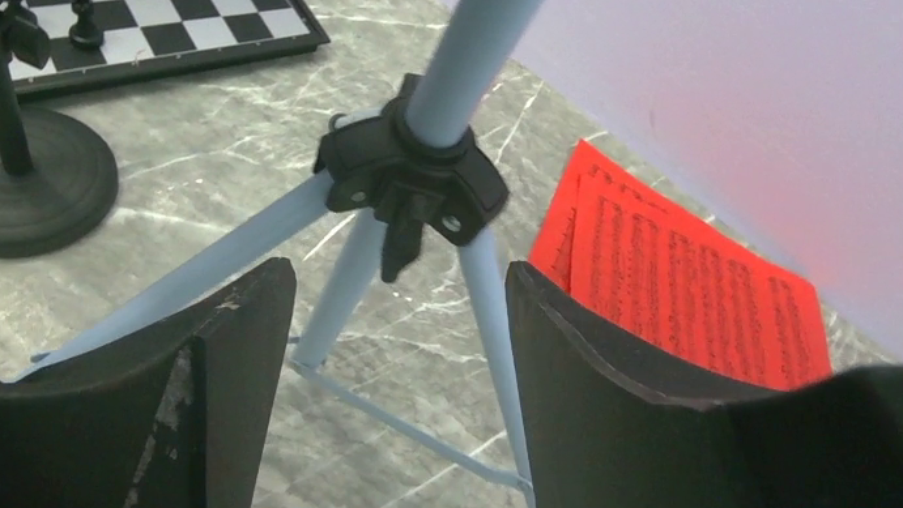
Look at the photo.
Moving straight along its axis, the tool tip reaches the level of the tripod at (405, 170) after 3.5 centimetres.
Only counting the approach direction, the small round disc at (1, 216) is forward of the fingertip plane by 13.7 centimetres.
In the photo, the small round disc at (1, 216) is found to the left of the gripper.
Taken left-right from the claw, the tripod at (405, 170) is located 0.2 centimetres right.
